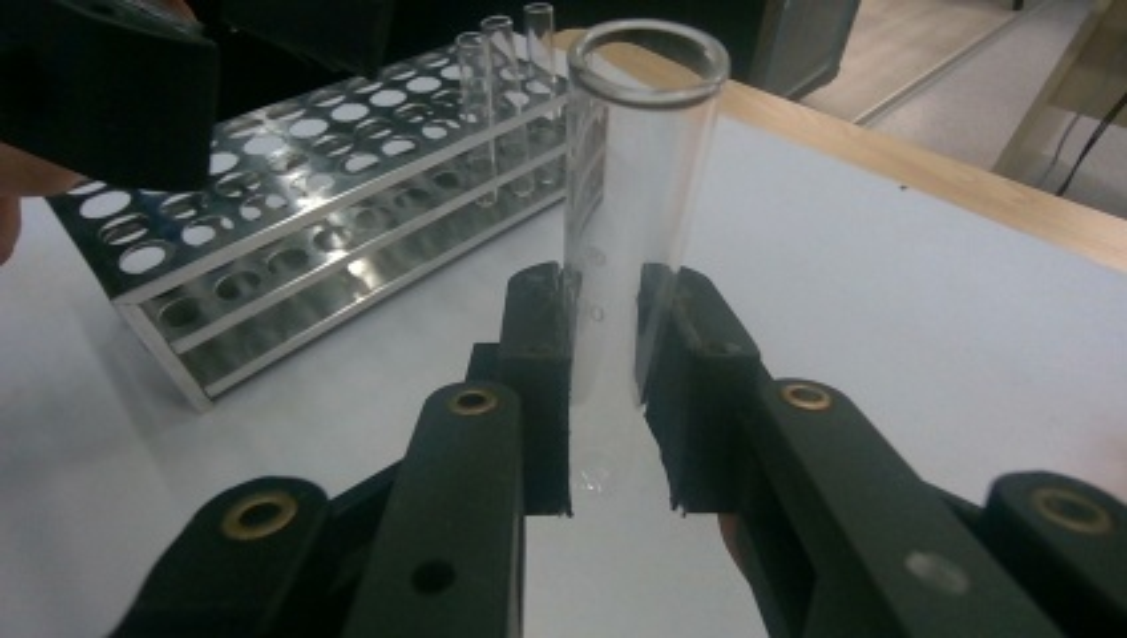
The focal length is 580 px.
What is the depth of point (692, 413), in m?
0.077
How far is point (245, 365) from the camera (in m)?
0.262
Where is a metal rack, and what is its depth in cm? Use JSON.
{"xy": [346, 200], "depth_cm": 25.4}
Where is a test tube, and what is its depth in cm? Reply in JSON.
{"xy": [647, 65], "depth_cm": 6.8}
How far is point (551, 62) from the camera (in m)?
0.316
